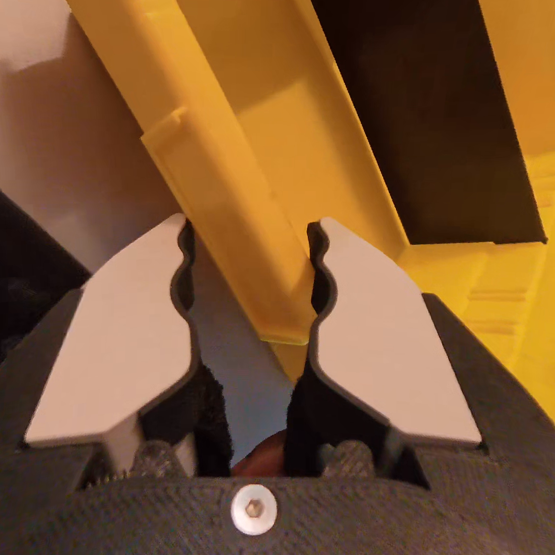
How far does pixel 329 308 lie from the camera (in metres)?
0.090

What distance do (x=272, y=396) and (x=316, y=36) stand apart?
0.626 feet

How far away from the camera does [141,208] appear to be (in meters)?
0.139

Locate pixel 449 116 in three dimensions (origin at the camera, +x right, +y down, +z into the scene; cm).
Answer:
(8.7, -8.4, 19.5)

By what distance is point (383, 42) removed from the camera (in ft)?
0.624

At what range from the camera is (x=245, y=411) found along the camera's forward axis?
6.59 inches

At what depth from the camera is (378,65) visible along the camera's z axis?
20.0cm

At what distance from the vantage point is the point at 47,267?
101 millimetres

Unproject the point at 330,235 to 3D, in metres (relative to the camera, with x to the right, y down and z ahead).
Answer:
(0.015, -0.013, 0.115)

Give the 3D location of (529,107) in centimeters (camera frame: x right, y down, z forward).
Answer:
(18.4, -12.6, 28.4)

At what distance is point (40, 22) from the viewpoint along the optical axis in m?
0.116

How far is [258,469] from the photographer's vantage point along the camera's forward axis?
138 millimetres

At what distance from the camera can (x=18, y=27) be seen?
4.39 inches
